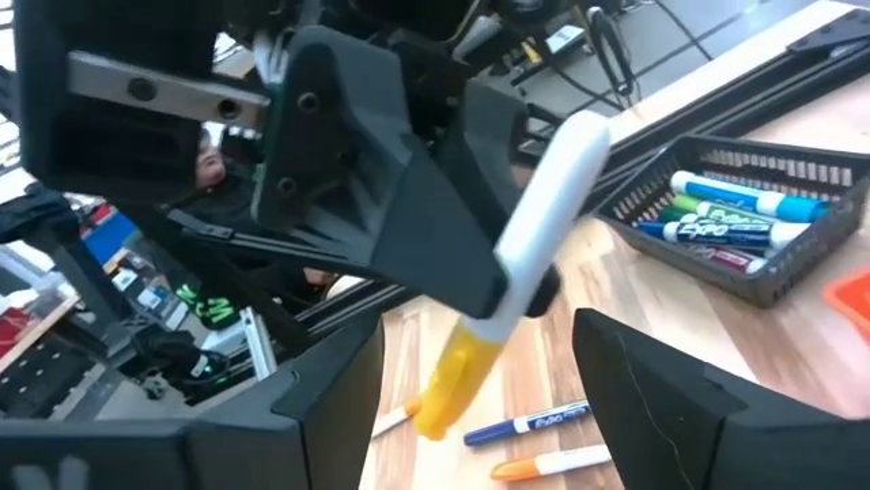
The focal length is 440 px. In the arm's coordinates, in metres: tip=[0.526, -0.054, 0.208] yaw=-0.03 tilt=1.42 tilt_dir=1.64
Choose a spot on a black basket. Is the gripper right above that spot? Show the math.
Black basket: at (805, 172)
Going straight down, the gripper lands at: (479, 321)
Error right in the image ≈ 0.189 m
Error up in the image ≈ 0.204 m
Image right, in the arm's axes = (cos(yaw), sin(yaw)) = (cos(-0.03), sin(-0.03)) = (1.000, -0.030)
Image up, in the arm's axes = (-sin(yaw), cos(yaw)) = (0.030, 1.000)
Move = error right · image right + error up · image up = 0.189 · (1.000, -0.030) + 0.204 · (0.030, 1.000) = (0.195, 0.198) m
New position = tip + move = (0.526, -0.054) + (0.195, 0.198) = (0.721, 0.144) m
Distance to move = √(0.195² + 0.198²) = 0.278 m
Lined up (within 0.02 m)? 0.278 ≥ 0.02, so no
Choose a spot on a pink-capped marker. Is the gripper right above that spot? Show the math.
Pink-capped marker: at (390, 422)
Going straight down, the gripper lands at: (479, 321)
Error right in the image ≈ -0.198 m
Error up in the image ≈ 0.192 m (as if seen from straight overhead; perspective puts the point's pixel below the landing spot)
Image right, in the arm's axes = (cos(yaw), sin(yaw)) = (cos(-0.03), sin(-0.03)) = (1.000, -0.030)
Image up, in the arm's axes = (-sin(yaw), cos(yaw)) = (0.030, 1.000)
Move = error right · image right + error up · image up = -0.198 · (1.000, -0.030) + 0.192 · (0.030, 1.000) = (-0.192, 0.198) m
New position = tip + move = (0.526, -0.054) + (-0.192, 0.198) = (0.334, 0.144) m
Distance to move = √((-0.192)² + 0.198²) = 0.276 m
Lined up (within 0.02 m)? 0.276 ≥ 0.02, so no
